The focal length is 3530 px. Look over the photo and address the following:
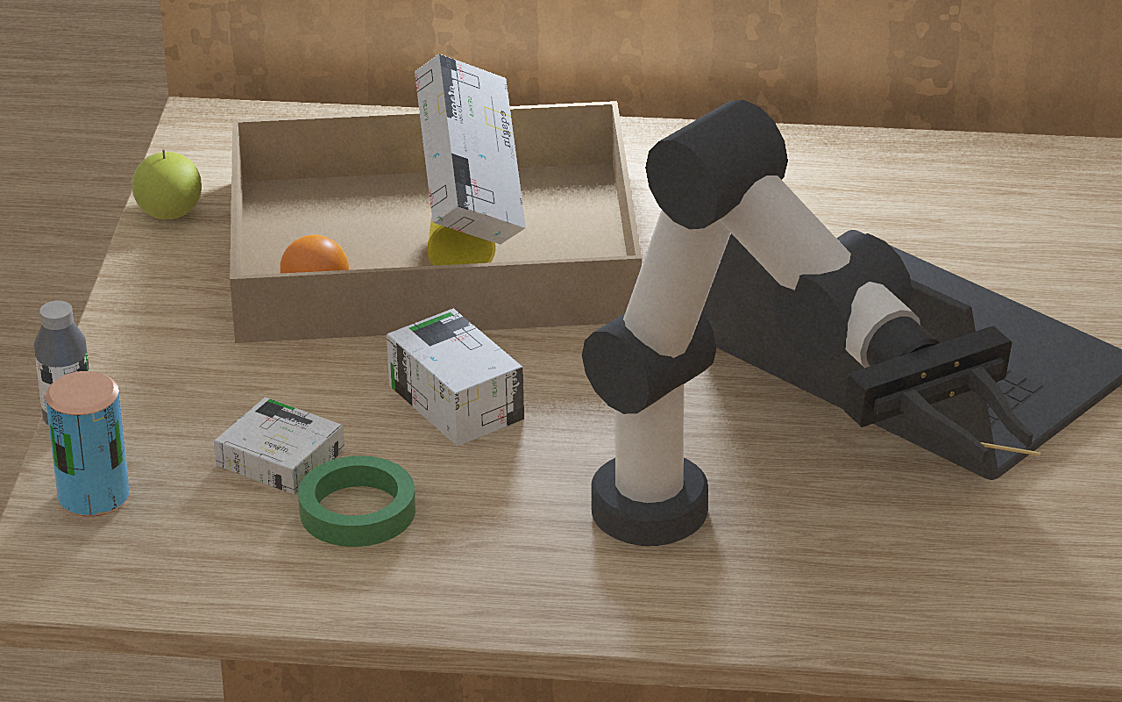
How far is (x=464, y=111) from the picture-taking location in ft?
11.493

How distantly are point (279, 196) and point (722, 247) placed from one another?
808 mm

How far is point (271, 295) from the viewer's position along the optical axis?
343.1 centimetres

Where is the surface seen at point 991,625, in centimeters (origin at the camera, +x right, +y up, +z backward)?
(37.6, -23.9, -308.3)

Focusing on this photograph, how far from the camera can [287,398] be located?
3381mm

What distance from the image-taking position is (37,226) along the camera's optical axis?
17.489ft

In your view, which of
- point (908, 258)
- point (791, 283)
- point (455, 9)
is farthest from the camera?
point (455, 9)

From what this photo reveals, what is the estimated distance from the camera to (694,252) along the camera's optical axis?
117.41 inches

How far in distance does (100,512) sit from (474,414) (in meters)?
0.360

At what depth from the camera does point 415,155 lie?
145.52 inches

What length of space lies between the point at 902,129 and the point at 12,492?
1072mm

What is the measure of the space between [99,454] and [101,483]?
1.23 inches

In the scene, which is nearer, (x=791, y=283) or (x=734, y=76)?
(x=791, y=283)

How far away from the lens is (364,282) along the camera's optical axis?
135.03 inches

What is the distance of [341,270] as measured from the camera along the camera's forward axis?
11.240 ft

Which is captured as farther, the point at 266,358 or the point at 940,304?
the point at 266,358

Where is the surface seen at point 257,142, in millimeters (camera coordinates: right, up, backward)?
(-316, 217, -3674)

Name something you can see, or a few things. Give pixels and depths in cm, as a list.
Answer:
- box (456, 376): 329.9 cm
